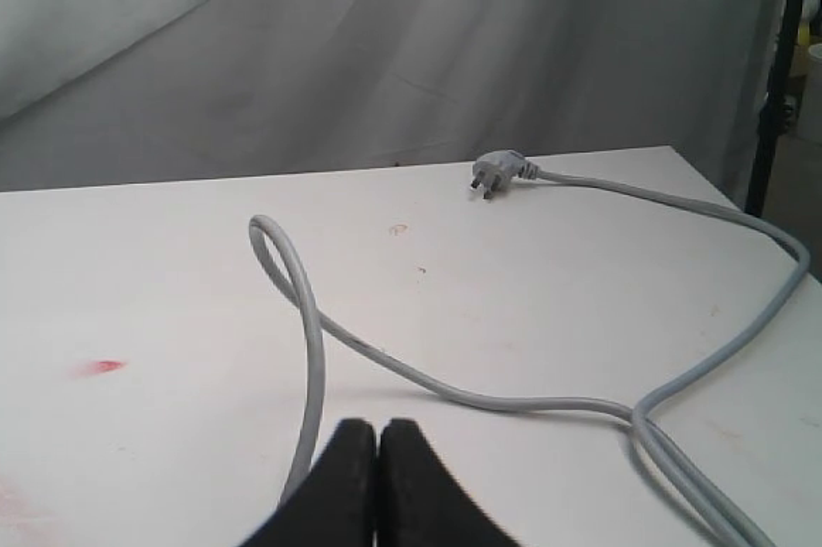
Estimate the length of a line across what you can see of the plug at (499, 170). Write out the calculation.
True size ≈ 5.4 cm
Edges: (471, 183), (527, 159)
Size in the image = √((527 − 471)² + (183 − 159)²) = 61 px
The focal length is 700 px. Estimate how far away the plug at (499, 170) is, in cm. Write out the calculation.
Depth = focal length × true size ÷ size in the image = 700 × 5.4 ÷ 61 = 62.0 cm
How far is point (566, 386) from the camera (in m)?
0.41
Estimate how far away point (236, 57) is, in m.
0.90
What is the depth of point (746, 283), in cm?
48.5
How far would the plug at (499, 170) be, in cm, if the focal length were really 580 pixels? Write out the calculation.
Depth = focal length × true size ÷ size in the image = 580 × 5.4 ÷ 61 = 51.3 cm
